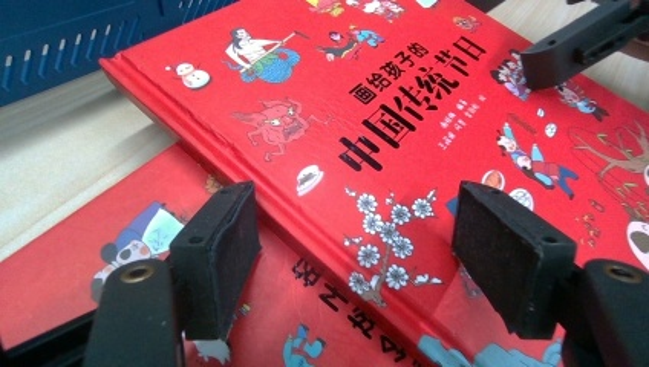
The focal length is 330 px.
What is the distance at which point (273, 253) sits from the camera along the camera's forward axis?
9.1 cm

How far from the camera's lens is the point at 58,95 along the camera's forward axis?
14.7cm

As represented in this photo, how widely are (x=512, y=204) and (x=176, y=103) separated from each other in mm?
98

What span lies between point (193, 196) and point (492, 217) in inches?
3.13

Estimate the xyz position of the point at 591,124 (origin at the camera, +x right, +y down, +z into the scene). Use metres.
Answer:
(0.122, -0.027, 0.151)

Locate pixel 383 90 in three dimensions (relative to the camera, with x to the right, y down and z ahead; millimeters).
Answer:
(23, -37, 131)

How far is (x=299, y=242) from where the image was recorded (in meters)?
0.089

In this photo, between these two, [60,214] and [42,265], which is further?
[60,214]

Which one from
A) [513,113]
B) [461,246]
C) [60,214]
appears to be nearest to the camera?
[461,246]

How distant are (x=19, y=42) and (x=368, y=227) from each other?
5.86 inches

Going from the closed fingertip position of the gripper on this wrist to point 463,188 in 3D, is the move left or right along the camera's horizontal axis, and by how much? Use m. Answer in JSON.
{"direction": "right", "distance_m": 0.028}

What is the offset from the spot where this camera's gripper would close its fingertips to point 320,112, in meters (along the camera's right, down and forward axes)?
(-0.011, -0.032, 0.002)

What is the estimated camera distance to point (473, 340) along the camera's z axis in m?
0.081

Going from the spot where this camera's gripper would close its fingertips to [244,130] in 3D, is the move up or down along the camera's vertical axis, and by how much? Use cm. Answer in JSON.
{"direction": "up", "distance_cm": 2.4}

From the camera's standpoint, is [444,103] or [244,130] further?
[444,103]

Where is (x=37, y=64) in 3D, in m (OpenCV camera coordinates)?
(-0.119, -0.049, 0.136)

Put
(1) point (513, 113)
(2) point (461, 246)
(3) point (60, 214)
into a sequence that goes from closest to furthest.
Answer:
(2) point (461, 246) < (3) point (60, 214) < (1) point (513, 113)

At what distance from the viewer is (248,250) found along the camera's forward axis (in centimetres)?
8.2

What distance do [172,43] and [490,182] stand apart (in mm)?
122

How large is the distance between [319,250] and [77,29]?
14.1cm

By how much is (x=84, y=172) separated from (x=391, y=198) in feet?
0.393

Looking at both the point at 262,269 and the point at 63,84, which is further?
the point at 63,84

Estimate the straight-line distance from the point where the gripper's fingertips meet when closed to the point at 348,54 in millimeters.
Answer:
67

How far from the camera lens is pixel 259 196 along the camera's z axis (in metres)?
0.093

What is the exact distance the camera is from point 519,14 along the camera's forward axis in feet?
0.956

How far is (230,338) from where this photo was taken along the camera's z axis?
8.3 centimetres

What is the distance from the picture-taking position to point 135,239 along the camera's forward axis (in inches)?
3.88
